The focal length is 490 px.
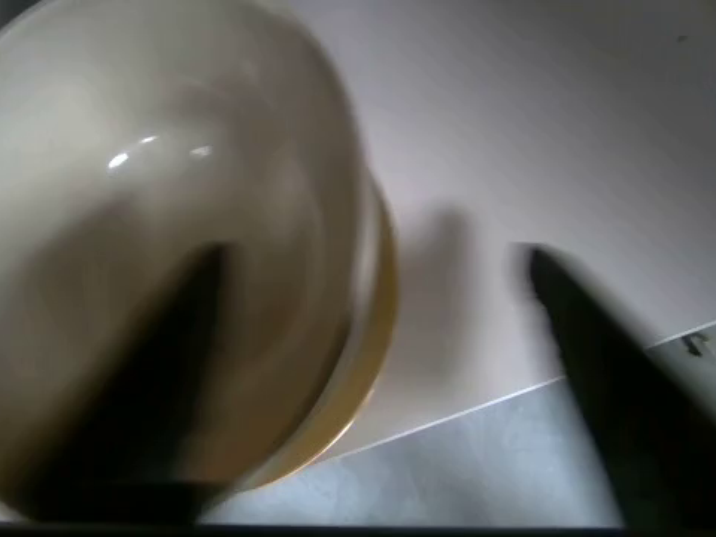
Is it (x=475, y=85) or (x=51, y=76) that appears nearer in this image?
(x=51, y=76)

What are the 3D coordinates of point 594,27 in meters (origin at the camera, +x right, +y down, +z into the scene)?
(0.078, -0.080, 0.164)

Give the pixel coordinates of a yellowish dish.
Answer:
(367, 358)

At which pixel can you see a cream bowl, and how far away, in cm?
(121, 254), 15.7 cm

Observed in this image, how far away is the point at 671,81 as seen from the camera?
0.155 m

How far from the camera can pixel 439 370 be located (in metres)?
0.166

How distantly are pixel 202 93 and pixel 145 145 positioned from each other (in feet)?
0.088

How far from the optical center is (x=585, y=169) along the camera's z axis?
16.0 centimetres

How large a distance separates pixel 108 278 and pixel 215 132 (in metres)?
0.060

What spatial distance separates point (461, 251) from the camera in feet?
0.552

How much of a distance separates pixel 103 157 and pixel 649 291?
0.566 feet

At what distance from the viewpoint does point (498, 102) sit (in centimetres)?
17.1

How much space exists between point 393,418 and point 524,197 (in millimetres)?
86

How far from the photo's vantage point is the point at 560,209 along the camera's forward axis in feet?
0.526

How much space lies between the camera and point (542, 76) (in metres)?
0.167

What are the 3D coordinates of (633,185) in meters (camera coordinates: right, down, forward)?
(0.086, -0.026, 0.155)

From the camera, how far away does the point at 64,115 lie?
139mm
